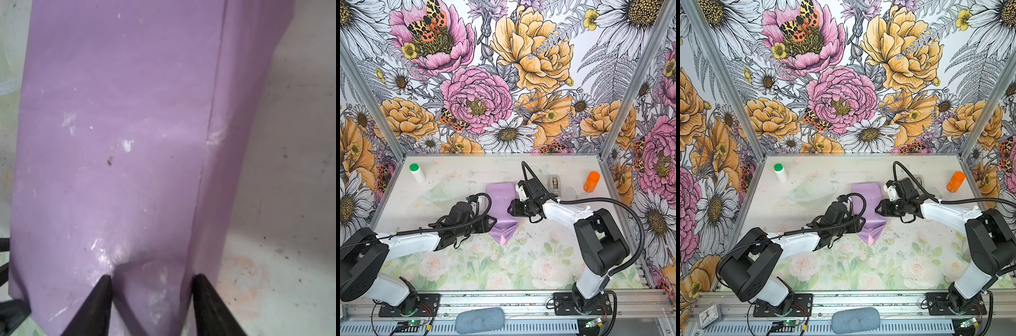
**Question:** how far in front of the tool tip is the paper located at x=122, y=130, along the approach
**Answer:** About 28mm, forward only.

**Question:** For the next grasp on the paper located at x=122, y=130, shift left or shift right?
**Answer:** The answer is left.

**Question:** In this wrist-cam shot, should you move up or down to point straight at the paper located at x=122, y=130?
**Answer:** Up.

